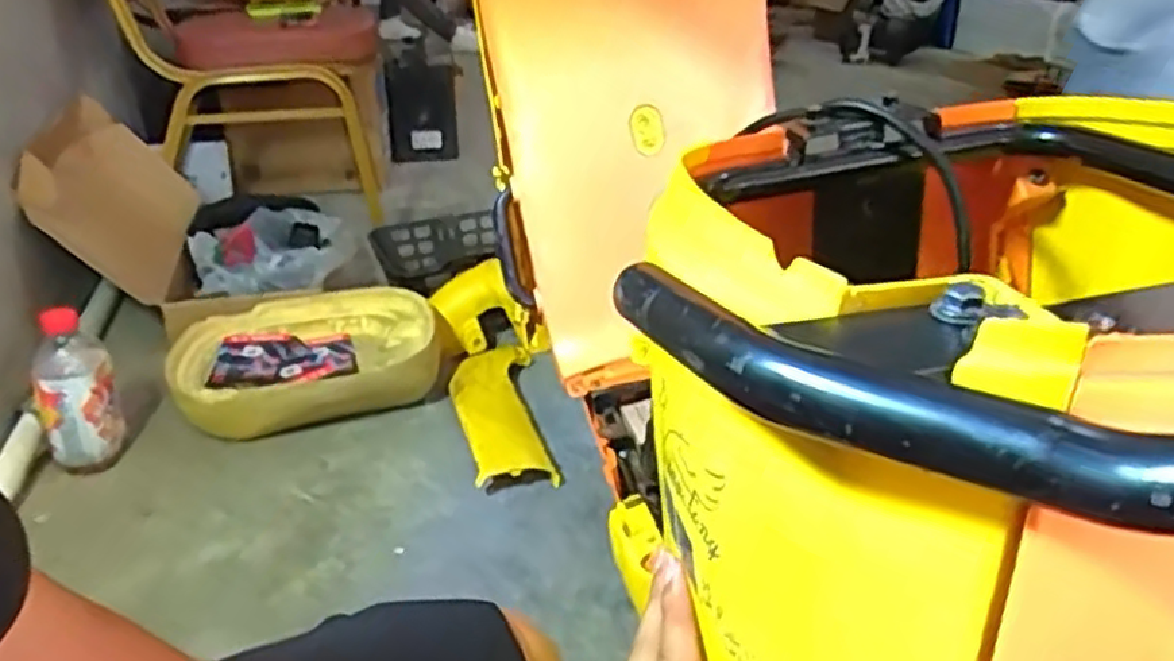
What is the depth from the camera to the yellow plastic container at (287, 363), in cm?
132.9
